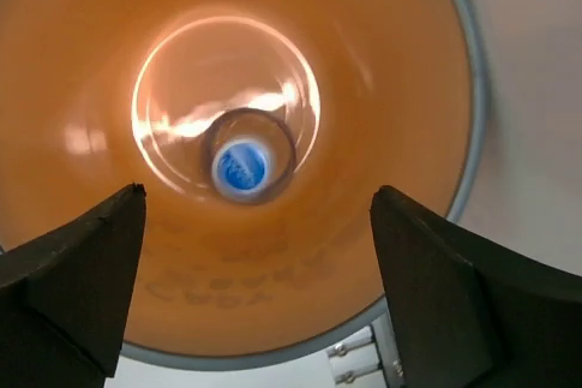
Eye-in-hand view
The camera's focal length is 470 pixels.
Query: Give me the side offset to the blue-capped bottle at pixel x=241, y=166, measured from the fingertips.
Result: left 1.9 cm
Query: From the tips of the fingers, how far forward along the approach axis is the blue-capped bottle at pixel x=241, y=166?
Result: 17.7 cm
